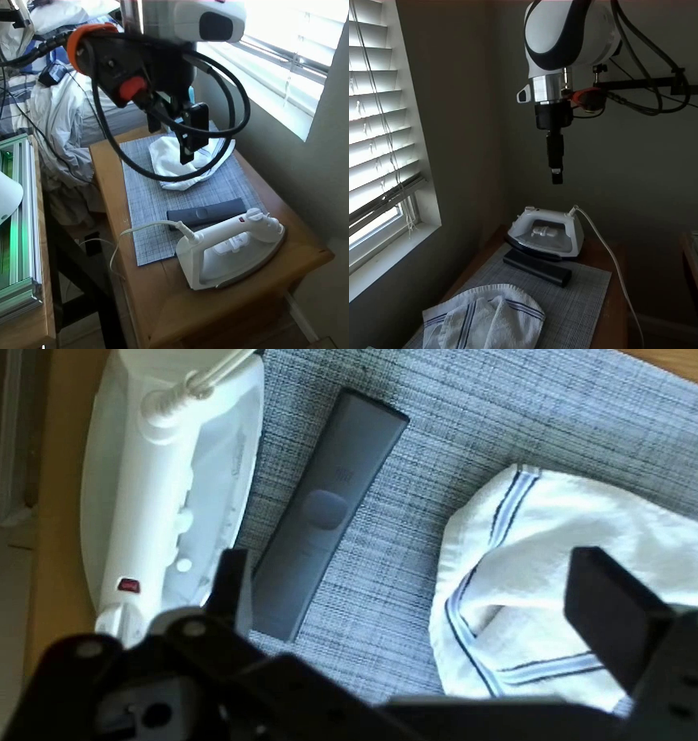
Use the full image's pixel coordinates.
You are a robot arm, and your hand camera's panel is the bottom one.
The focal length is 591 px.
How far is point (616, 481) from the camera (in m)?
0.456
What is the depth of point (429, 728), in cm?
9.0
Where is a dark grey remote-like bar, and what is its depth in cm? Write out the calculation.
Location: (328, 514)
Edge pixels: (261, 631), (376, 401)
Span in the image = sqrt((376 - 261)**2 + (631 - 401)**2) = 257 px
Actual span ~ 19.0 cm
Distance = focal length * actual span / span in the image = 591 * 19.0 / 257 = 43.7 cm
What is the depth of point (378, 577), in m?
0.463
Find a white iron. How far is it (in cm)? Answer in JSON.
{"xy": [142, 489], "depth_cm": 30.1}
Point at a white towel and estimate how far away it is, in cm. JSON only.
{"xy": [634, 522], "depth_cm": 43.8}
